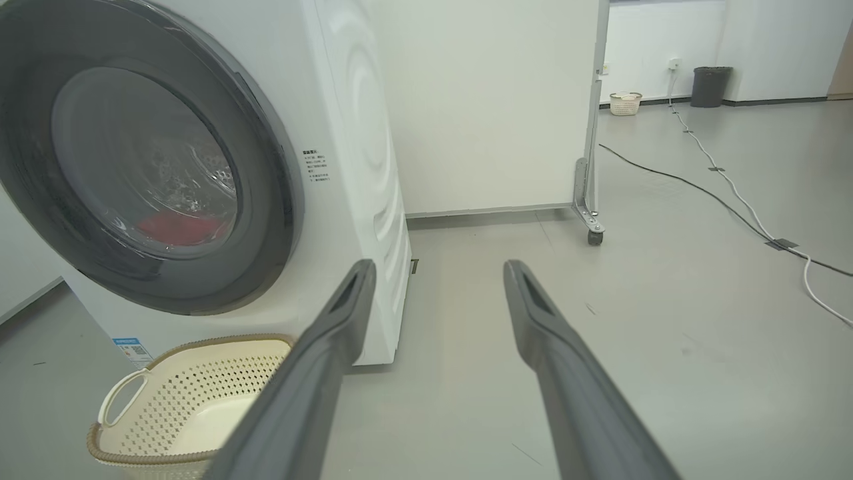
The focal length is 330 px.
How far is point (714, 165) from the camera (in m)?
1.427
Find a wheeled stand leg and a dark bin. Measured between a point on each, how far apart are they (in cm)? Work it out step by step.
Wheeled stand leg: pixel (584, 172), depth ≈ 103.3 cm
Dark bin: pixel (709, 75), depth ≈ 229.1 cm
Difference across the image ≈ 192.3 cm
Depth difference = 229.1 - 103.3 = 125.8 cm
Distance = √(difference across the image² + depth difference²) = √(192.3² + 125.8²) = 229.8 cm
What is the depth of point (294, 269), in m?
0.540
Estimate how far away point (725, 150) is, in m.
1.589
